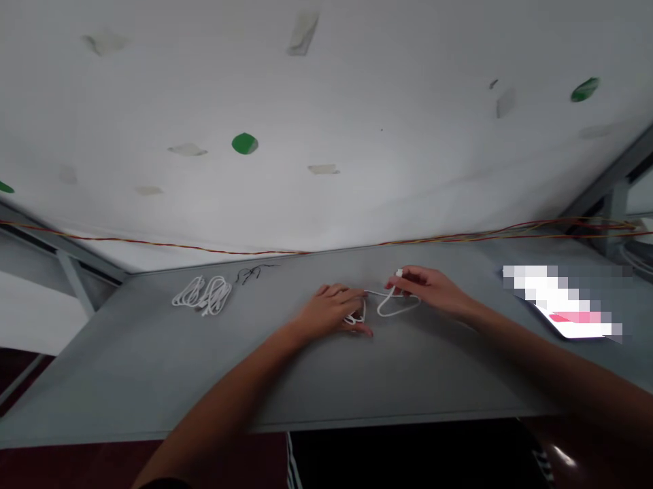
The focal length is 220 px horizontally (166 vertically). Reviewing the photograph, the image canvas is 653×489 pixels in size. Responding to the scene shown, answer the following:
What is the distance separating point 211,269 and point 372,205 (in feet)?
1.496

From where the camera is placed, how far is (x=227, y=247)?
0.508 m

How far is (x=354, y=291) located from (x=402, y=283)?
8.9 centimetres

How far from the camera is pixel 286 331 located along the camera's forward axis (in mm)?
345

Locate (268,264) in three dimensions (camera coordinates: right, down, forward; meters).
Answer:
(-0.149, 0.066, 0.553)

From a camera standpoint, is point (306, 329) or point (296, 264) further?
point (296, 264)

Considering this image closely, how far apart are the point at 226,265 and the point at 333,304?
342mm

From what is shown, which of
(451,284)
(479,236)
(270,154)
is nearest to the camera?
(451,284)

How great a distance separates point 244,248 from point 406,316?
1.312 ft

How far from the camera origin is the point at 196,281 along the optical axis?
52.0cm

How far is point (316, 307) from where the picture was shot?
36.4 cm

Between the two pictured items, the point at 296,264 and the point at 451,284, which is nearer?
the point at 451,284

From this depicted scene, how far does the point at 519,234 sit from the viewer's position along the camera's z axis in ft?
1.744

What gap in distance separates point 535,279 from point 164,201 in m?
0.835

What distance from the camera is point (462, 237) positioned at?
53.5cm

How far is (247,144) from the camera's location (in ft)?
1.066

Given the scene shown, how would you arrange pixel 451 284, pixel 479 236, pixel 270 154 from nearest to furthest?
pixel 451 284 < pixel 270 154 < pixel 479 236

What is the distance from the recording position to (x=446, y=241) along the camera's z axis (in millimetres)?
536

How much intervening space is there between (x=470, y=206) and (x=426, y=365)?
16.22 inches

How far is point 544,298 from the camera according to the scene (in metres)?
0.499

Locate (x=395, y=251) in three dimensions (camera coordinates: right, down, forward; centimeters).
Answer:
(17.0, 2.4, 54.0)

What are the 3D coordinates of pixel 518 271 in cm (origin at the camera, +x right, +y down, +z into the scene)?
(49.2, 9.2, 57.1)
